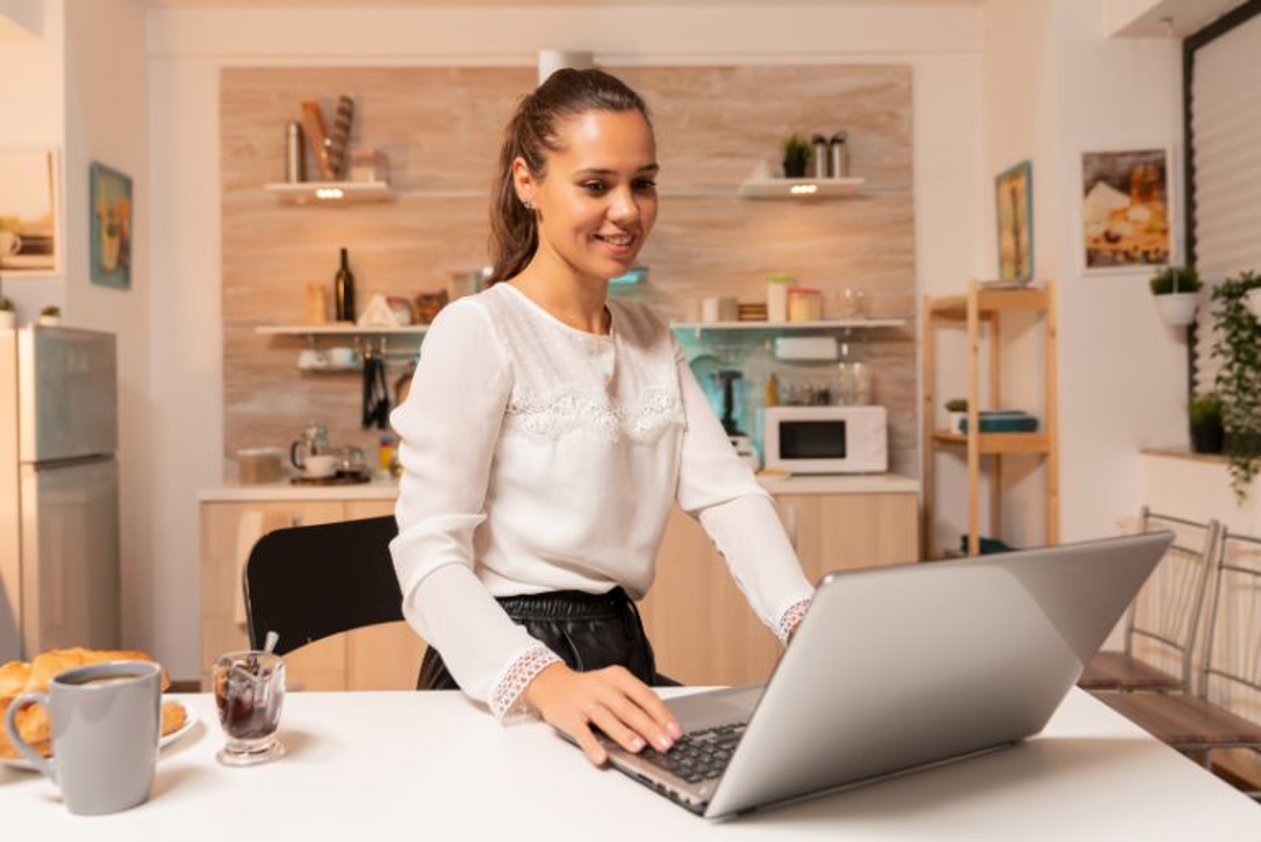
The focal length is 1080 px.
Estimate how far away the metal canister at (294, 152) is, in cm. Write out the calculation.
Edge pixels: (295, 121), (296, 183)
Real size ≈ 24.0 cm
Apparent size = sqrt((296 - 295)^2 + (183 - 121)^2) = 62 px
Depth = focal length * real size / apparent size = 1080 * 24.0 / 62 = 418.1 cm
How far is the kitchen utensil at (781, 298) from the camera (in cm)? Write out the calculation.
Edge pixels: (779, 273), (779, 323)
Real size ≈ 19.3 cm
Apparent size = 323 - 273 = 50 px
Depth = focal length * real size / apparent size = 1080 * 19.3 / 50 = 416.9 cm
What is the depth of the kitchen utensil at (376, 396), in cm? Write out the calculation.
Edge pixels: (376, 354), (376, 429)
Real size ≈ 29.9 cm
Apparent size = 429 - 354 = 75 px
Depth = focal length * real size / apparent size = 1080 * 29.9 / 75 = 430.6 cm
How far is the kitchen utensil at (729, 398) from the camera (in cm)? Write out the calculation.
Edge pixels: (729, 369), (730, 436)
Real size ≈ 26.0 cm
Apparent size = sqrt((730 - 729)^2 + (436 - 369)^2) = 67 px
Depth = focal length * real size / apparent size = 1080 * 26.0 / 67 = 419.1 cm
